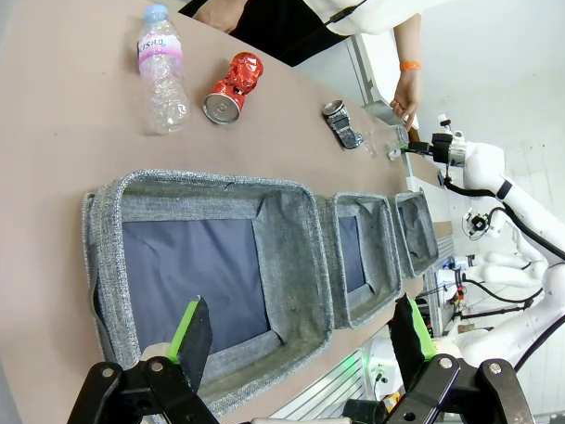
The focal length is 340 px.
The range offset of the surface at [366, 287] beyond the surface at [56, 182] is 455 millimetres.
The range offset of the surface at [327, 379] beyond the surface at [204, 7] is 180 millimetres.
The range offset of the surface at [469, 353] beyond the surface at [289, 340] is 309 millimetres.
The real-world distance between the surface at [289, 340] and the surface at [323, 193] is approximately 303 millimetres.
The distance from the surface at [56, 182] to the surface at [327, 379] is 784 millimetres.
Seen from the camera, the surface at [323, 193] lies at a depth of 656 millimetres.
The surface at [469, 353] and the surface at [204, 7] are 1088 millimetres apart.
